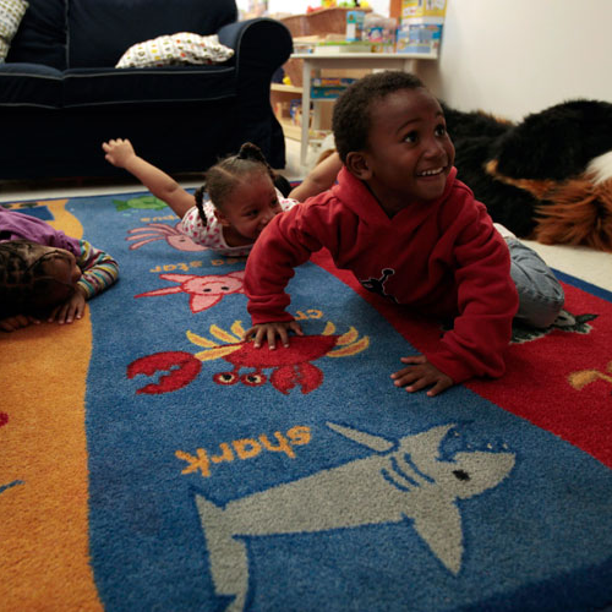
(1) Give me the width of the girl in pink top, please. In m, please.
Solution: Width-wise, the girl in pink top comes in at 0.28 meters.
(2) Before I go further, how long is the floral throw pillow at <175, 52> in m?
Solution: In the real world, the longest dimension of the floral throw pillow at <175, 52> is about 0.44 meters.
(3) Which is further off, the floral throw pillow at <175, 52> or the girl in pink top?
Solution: Of the floral throw pillow at <175, 52> and the girl in pink top, the camera is farther from the floral throw pillow.
